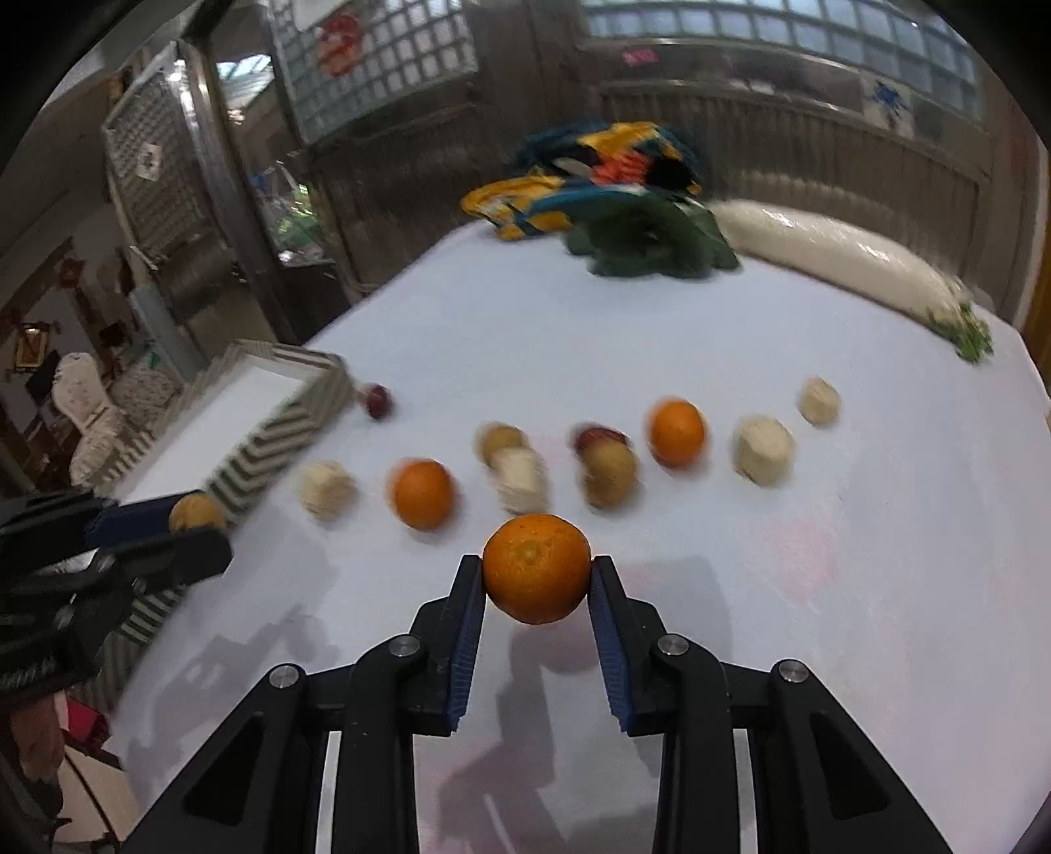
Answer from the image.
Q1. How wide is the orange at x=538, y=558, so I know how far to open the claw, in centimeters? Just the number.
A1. 3.1

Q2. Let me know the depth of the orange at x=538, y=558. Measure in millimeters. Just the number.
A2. 108

